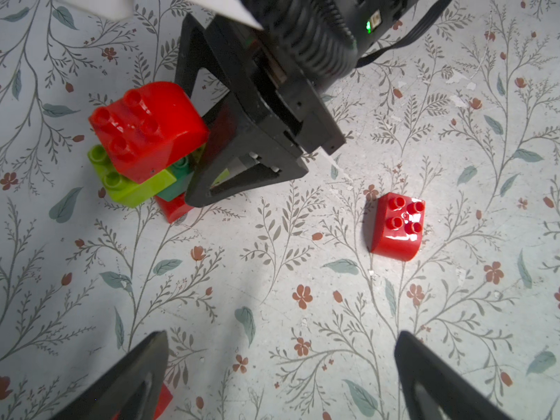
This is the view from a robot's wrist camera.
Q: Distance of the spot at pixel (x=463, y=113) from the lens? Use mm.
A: 235
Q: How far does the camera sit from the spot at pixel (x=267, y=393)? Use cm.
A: 18.1
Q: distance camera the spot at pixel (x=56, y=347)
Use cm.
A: 17.9
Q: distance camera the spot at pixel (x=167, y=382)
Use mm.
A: 179
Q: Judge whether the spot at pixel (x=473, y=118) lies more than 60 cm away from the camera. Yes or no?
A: No.
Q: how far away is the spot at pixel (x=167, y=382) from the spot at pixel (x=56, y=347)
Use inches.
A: 3.5
